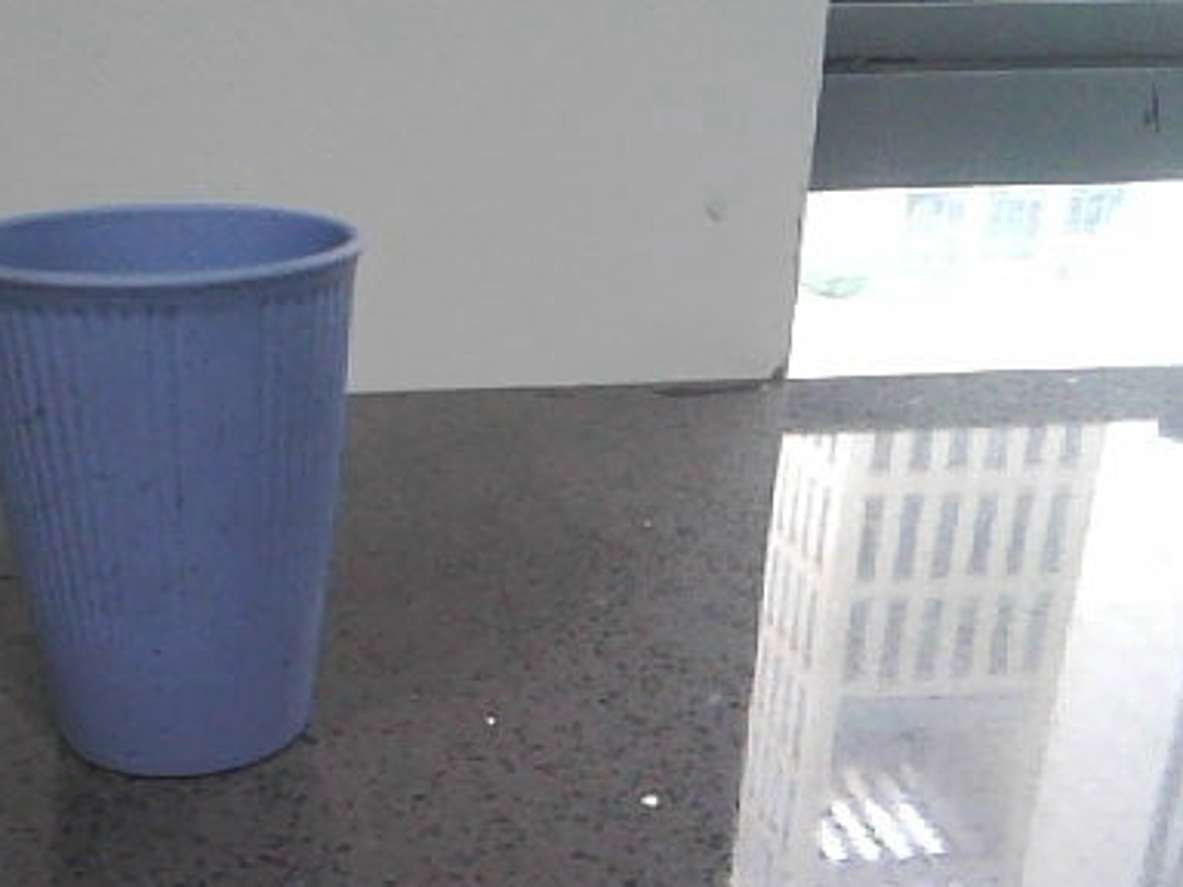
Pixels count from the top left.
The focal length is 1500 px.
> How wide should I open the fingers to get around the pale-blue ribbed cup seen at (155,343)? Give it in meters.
0.07
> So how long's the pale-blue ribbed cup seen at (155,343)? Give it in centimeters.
12
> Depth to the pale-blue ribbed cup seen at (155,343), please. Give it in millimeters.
264
